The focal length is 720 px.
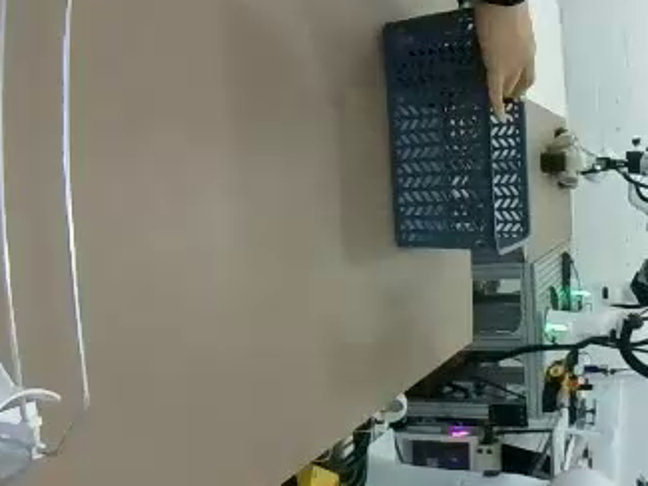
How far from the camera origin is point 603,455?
2.66 metres

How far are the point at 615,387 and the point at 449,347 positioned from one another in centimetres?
192.7

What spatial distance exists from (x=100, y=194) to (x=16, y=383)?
0.13m

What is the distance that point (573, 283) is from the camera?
3.32 metres

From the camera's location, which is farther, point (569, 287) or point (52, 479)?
point (569, 287)

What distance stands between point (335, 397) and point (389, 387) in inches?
5.78

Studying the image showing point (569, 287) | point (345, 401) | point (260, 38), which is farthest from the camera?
point (569, 287)

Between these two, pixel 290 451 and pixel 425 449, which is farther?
pixel 425 449

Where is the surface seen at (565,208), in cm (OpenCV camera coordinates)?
(104.1, -16.0, 301.6)

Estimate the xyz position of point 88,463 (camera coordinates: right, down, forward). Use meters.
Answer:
(-0.144, 0.129, 0.406)

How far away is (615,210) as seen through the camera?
4.02 meters

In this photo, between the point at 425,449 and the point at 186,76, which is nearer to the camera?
the point at 186,76

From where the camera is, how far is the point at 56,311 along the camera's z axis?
393 mm

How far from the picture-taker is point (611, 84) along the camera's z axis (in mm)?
3978

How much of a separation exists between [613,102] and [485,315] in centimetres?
190.6

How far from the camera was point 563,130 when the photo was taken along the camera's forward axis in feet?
9.35

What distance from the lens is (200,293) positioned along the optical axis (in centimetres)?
51.8

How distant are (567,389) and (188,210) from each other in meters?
2.49

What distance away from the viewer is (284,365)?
0.62 metres

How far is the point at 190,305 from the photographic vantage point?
50.5 cm

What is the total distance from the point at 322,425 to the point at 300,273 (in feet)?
0.49

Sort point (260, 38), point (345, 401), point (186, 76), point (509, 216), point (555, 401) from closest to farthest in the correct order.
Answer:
point (186, 76) → point (260, 38) → point (345, 401) → point (509, 216) → point (555, 401)

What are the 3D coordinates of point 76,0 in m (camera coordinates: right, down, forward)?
(-0.152, -0.146, 0.406)
